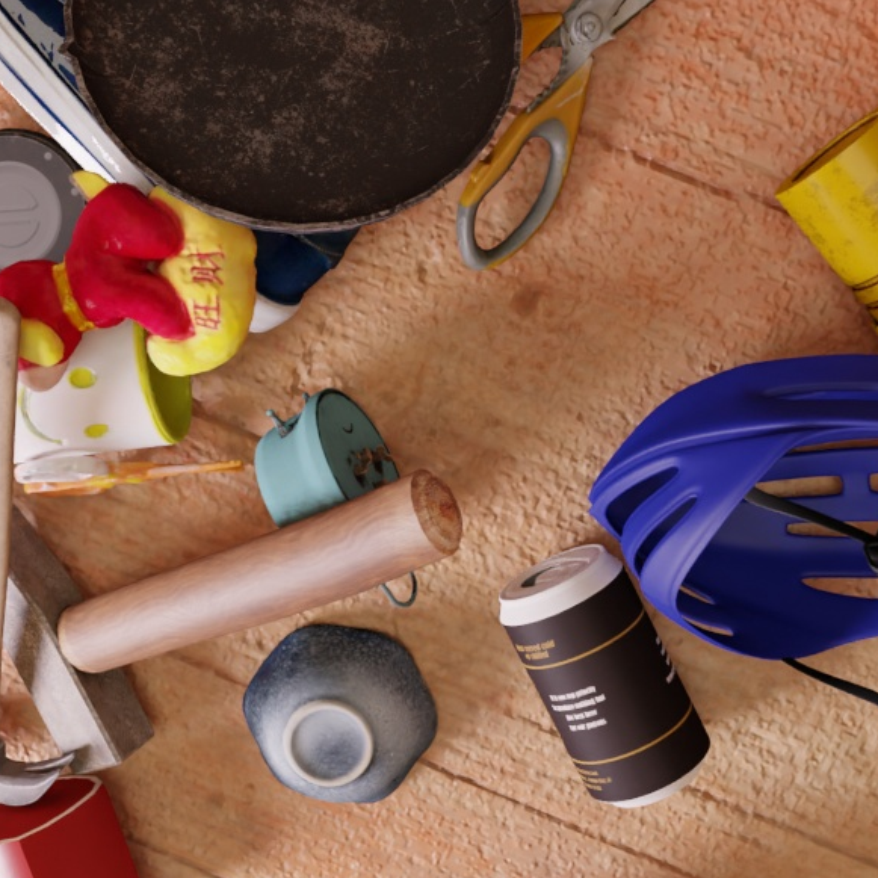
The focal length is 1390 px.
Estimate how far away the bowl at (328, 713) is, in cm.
77.4
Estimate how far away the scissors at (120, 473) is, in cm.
74.5
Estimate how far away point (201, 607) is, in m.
0.693
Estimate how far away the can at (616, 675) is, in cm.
74.0
